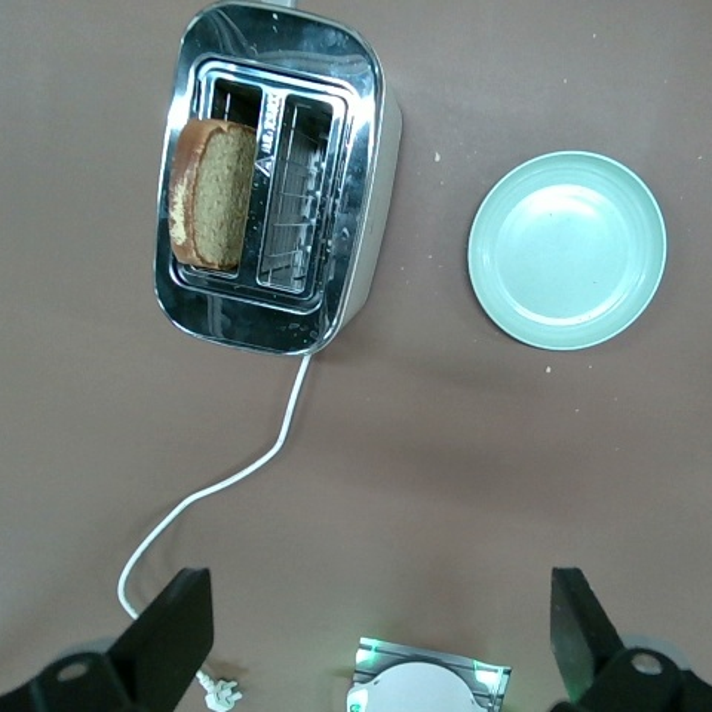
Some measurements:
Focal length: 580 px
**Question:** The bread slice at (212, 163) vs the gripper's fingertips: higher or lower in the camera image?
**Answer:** higher

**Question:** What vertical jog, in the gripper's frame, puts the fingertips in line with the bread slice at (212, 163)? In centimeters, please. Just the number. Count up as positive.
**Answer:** 17.8

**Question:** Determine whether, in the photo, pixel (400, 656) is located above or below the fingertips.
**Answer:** below

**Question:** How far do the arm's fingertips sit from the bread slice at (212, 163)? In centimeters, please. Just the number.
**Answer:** 33.2

